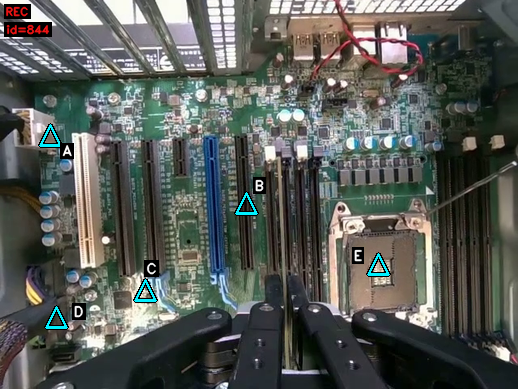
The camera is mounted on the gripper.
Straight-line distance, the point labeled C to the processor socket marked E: 16.6 cm.
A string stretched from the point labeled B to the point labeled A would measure 13.6 cm.
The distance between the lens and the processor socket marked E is 22.9 cm.
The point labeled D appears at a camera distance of 16.8 cm.
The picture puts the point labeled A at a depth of 20.6 cm.
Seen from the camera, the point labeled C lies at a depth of 22.1 cm.
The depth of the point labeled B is 21.7 cm.
